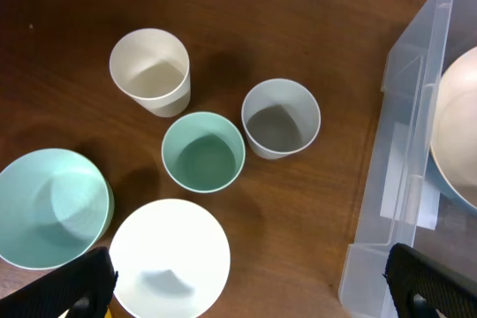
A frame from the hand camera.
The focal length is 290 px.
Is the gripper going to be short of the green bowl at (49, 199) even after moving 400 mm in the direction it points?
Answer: No.
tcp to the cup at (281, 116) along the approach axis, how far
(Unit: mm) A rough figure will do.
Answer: 271 mm.
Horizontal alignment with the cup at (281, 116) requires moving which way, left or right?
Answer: Right.
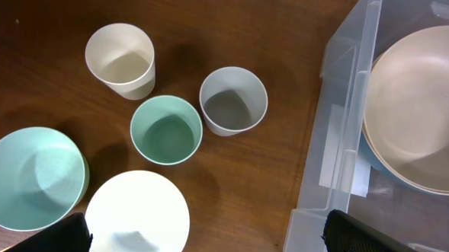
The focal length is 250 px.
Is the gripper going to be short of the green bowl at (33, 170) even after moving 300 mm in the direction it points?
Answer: No.
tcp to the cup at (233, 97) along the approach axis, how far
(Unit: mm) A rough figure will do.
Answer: 269 mm.
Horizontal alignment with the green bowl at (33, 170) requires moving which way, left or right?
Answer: Left.
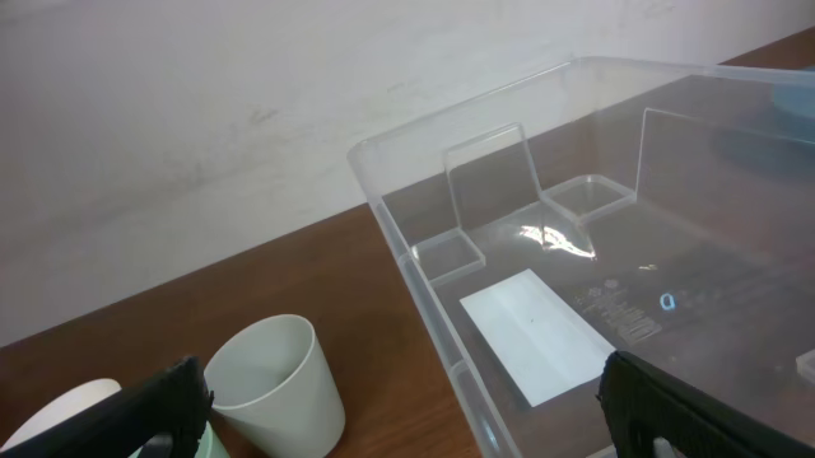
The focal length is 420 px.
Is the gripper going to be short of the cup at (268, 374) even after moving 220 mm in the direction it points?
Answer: No.
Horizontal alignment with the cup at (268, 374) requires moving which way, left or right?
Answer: Left.
